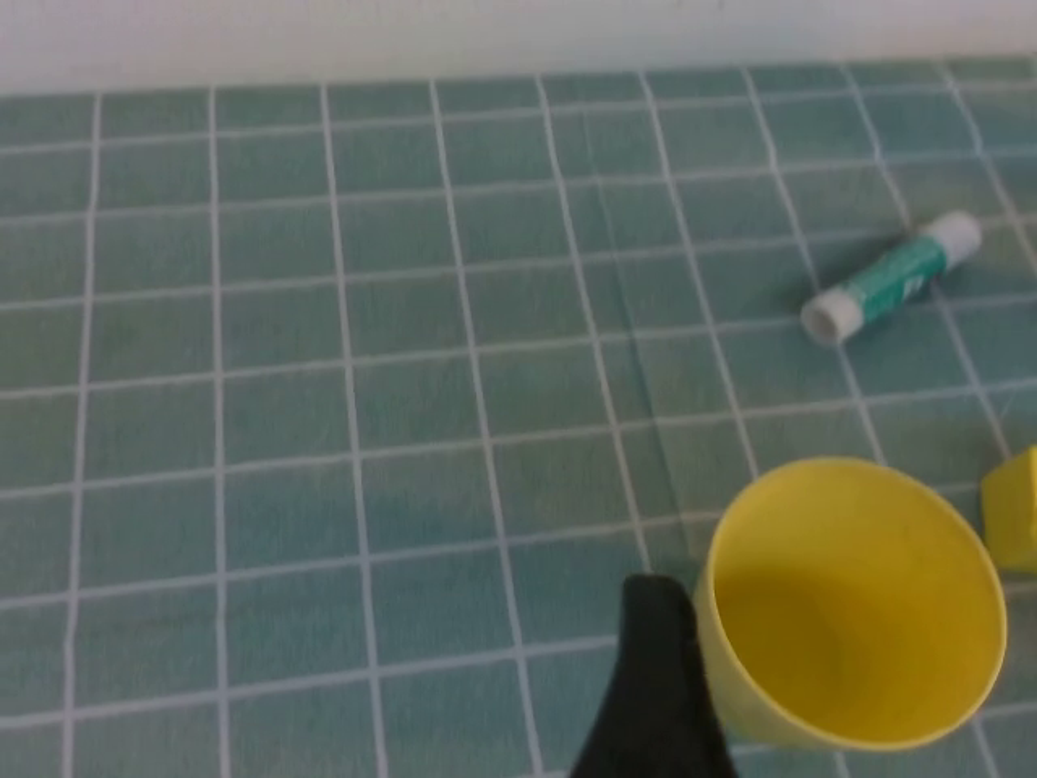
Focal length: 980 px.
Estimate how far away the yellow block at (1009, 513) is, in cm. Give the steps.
Physical size: about 3.7 cm
Edges: (1009, 462), (1009, 569)
Size in pixels = 569 - 462 = 107 px
Depth = focal length * physical size / size in pixels = 980 * 3.7 / 107 = 33.9 cm
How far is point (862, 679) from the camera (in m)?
0.316
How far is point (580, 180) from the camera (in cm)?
42.4
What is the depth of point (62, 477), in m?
0.348
